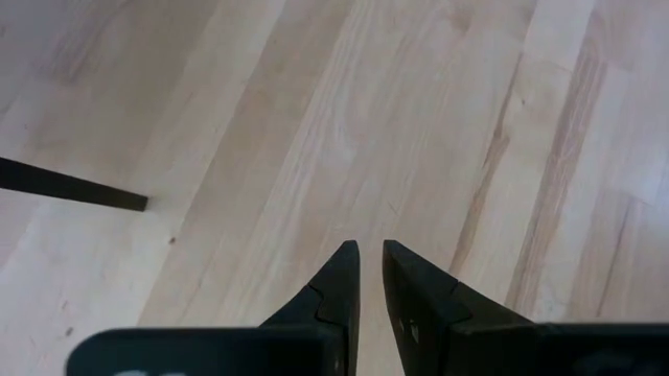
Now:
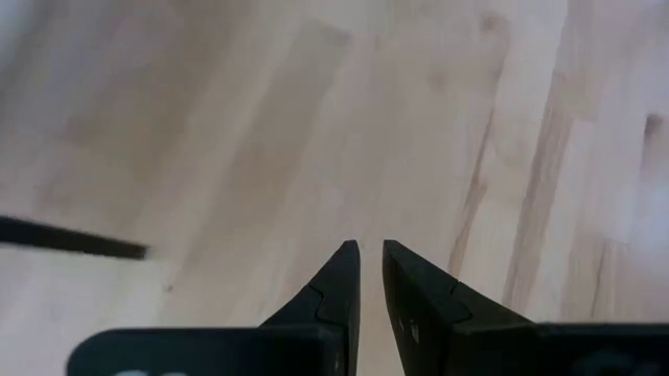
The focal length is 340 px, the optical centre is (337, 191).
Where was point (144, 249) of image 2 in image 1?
[146, 199]
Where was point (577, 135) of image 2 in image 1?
[611, 85]
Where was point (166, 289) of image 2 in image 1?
[169, 241]
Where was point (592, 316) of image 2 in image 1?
[609, 276]
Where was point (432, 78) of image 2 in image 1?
[455, 18]
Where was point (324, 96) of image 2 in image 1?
[336, 36]
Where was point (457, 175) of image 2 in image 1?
[478, 127]
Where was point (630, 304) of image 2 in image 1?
[650, 264]
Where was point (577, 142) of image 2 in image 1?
[610, 93]
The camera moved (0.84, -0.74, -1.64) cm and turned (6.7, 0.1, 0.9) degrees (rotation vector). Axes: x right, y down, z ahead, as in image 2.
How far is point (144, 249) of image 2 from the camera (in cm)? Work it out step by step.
Same point in image 1: (146, 199)
Lens distortion: small
With the camera's turn undone = (146, 199) rotated by (-6.7, -0.1, -0.9) degrees = (144, 242)
Disparity in y = 242 - 249 = -7 px, too small to triangulate
Depth by eye ≈ 24.6 cm
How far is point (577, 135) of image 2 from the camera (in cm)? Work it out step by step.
Same point in image 1: (611, 85)
Lens distortion: small
With the camera's turn undone = (611, 85) rotated by (-6.7, -0.1, -0.9) degrees = (601, 123)
Disparity in x = 601 - 577 = 24 px
Pixels from centre = 601 - 337 = 264 px
Depth = (focal length * move right - pixels from centre * move ahead) / disparity = (340 * 0.84 - 264 * (-1.64)) / 24 = (285.6 - (-432.96)) / 24 = 718.56 / 24 = 29.9 cm
